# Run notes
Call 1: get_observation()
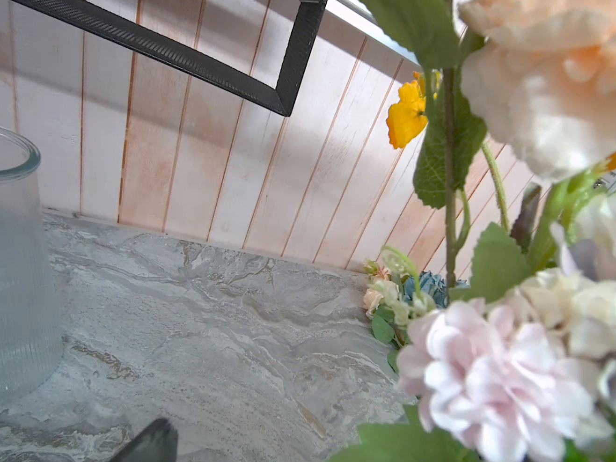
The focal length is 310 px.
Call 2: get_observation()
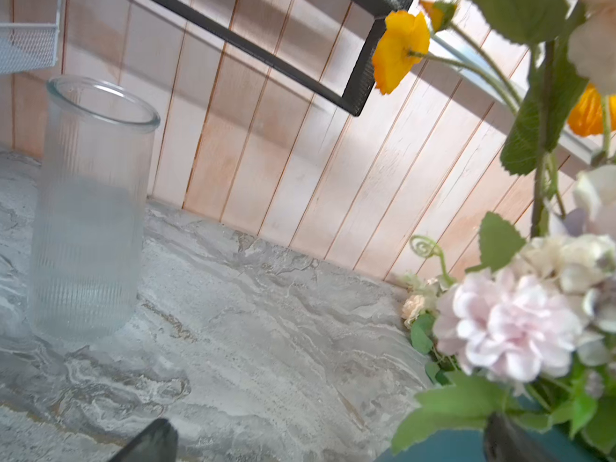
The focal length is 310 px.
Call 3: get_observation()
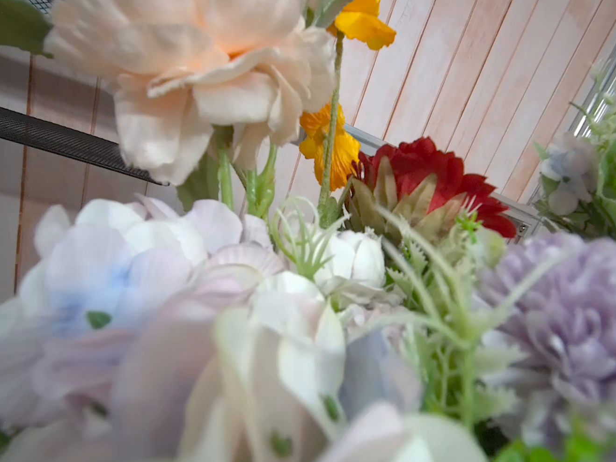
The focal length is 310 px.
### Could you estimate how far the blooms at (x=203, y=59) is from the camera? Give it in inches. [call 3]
roughly 3.6 in

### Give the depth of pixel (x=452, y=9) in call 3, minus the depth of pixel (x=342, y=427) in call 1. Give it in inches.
6.5 in

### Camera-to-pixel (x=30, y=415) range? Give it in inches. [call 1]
roughly 10.7 in

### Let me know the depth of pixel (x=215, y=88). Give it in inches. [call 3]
roughly 3.7 in

